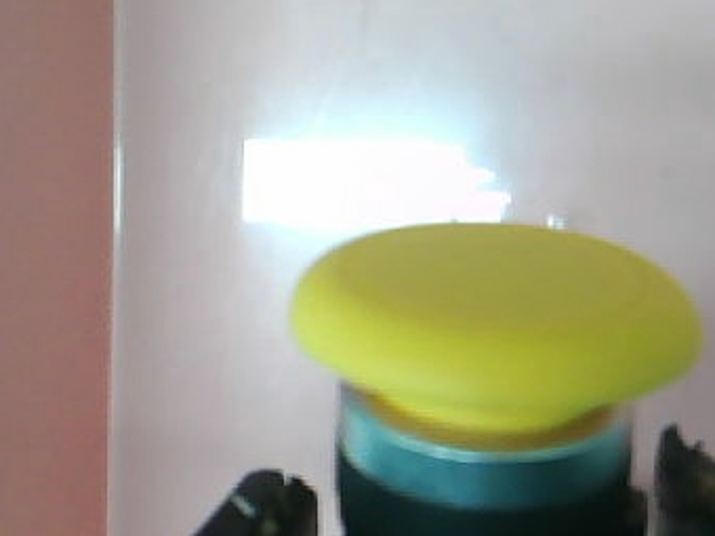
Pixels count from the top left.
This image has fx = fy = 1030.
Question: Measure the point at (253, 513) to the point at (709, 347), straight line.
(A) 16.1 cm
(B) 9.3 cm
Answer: (A) 16.1 cm

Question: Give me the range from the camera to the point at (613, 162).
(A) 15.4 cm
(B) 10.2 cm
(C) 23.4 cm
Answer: (C) 23.4 cm

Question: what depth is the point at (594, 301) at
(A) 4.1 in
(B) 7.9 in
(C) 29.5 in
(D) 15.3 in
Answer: (A) 4.1 in

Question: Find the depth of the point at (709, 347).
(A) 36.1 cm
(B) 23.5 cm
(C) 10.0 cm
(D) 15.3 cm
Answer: (B) 23.5 cm

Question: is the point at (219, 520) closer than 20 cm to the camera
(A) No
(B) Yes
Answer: (B) Yes

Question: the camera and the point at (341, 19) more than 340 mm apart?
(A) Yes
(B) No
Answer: (B) No

